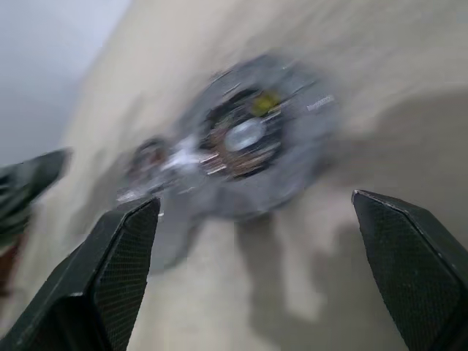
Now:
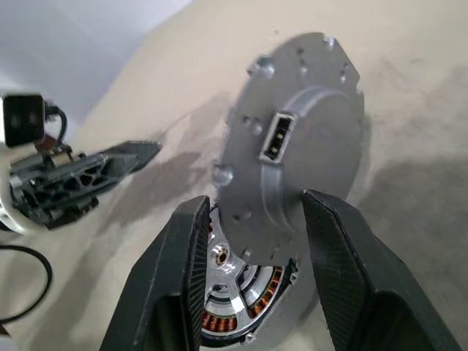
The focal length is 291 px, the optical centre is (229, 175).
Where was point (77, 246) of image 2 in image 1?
hidden
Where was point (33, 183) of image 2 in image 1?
out of view
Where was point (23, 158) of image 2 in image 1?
out of view
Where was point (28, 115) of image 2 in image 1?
out of view
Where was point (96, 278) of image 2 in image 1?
hidden
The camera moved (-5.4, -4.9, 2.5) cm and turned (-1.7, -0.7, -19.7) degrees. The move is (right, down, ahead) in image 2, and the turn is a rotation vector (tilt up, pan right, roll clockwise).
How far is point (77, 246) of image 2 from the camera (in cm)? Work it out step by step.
Same point in image 1: hidden, so can't triangulate
Depth ≈ 34.3 cm
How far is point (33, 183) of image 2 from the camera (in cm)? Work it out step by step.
Same point in image 1: out of view, so can't triangulate
Depth ≈ 20.8 cm
